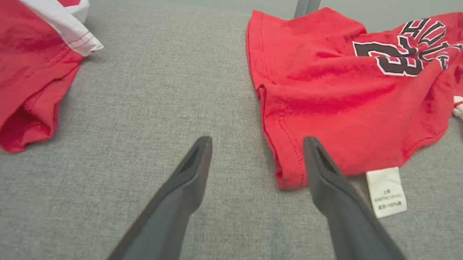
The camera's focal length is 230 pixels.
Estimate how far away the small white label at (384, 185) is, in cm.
15.5
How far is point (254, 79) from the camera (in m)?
0.220
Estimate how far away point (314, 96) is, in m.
0.191
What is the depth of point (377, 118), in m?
0.180
